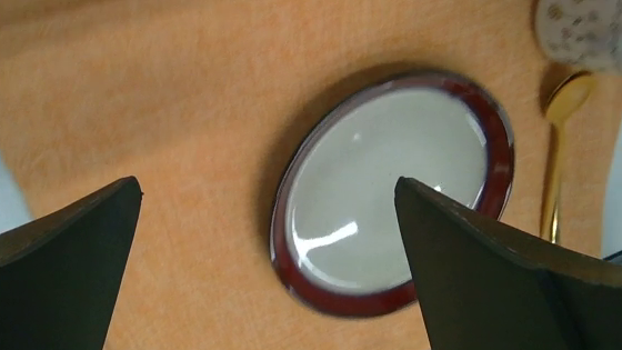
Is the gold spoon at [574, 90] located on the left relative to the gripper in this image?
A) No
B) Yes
A
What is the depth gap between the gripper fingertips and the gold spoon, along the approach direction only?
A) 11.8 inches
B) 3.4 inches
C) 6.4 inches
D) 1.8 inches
C
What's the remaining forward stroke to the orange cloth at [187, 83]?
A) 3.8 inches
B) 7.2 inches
A
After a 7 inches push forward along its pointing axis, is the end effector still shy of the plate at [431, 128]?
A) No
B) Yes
A
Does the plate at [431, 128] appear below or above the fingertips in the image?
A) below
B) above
B
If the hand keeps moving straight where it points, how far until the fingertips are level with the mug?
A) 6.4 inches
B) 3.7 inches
A
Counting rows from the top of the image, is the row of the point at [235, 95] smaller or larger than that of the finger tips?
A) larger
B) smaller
B
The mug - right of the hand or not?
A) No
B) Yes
B
